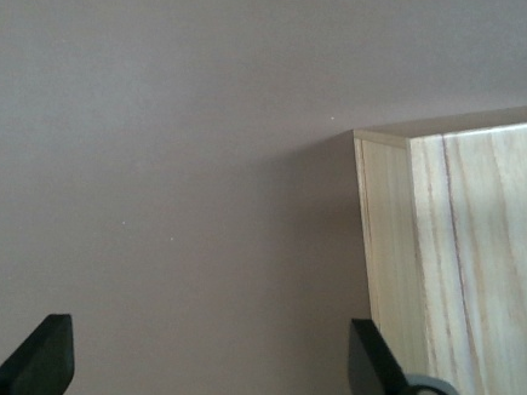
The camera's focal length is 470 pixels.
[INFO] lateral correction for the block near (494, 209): right
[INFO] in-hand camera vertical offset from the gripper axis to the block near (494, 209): up: 8 mm
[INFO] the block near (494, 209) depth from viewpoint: 391 mm
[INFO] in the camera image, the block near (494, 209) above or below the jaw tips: above
